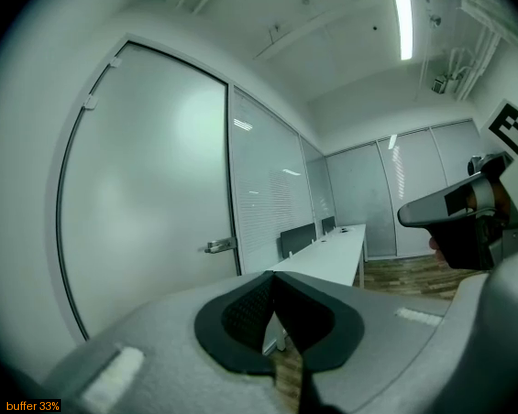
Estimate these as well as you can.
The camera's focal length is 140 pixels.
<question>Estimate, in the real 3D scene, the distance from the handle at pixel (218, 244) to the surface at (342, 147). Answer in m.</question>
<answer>2.92 m</answer>
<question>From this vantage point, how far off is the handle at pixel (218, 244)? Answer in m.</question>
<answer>0.75 m</answer>
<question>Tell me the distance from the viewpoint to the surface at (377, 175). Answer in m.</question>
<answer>2.04 m</answer>
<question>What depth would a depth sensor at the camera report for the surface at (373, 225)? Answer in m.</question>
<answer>2.12 m</answer>
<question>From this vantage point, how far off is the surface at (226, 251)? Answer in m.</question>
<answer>0.80 m</answer>
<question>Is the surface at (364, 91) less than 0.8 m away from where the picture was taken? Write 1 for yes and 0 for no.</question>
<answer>0</answer>
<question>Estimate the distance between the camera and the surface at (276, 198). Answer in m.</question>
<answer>1.22 m</answer>
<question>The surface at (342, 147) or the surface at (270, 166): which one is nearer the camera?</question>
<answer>the surface at (270, 166)</answer>
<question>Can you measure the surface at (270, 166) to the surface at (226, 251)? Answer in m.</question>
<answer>0.81 m</answer>
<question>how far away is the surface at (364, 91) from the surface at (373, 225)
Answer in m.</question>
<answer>2.85 m</answer>
